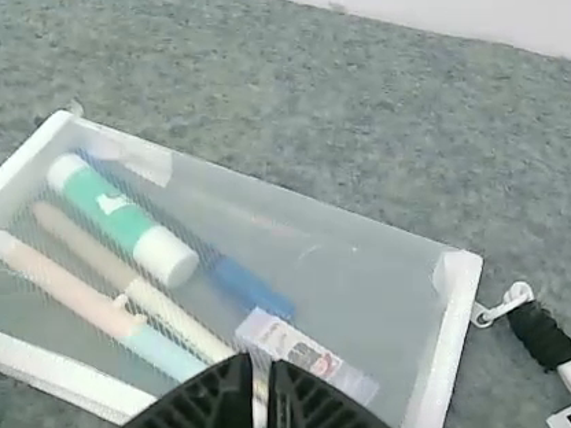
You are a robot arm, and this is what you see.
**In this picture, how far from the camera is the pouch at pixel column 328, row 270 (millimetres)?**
288

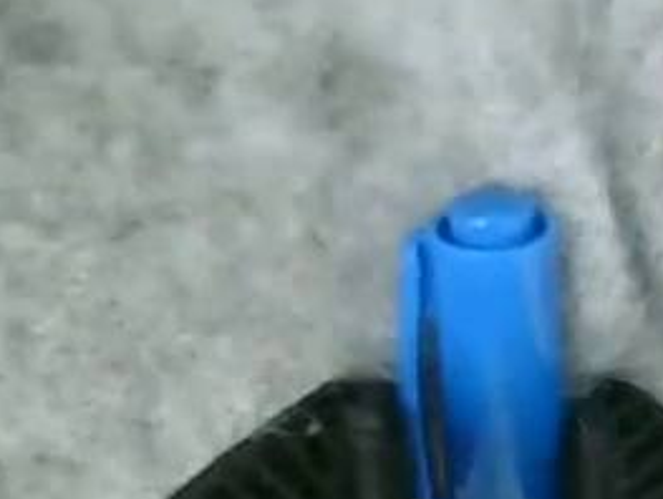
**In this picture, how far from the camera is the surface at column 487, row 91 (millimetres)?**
114

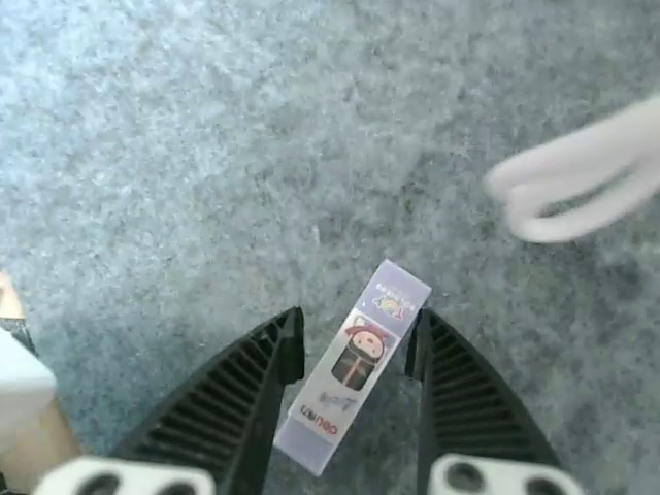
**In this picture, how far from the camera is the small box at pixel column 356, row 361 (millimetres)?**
131

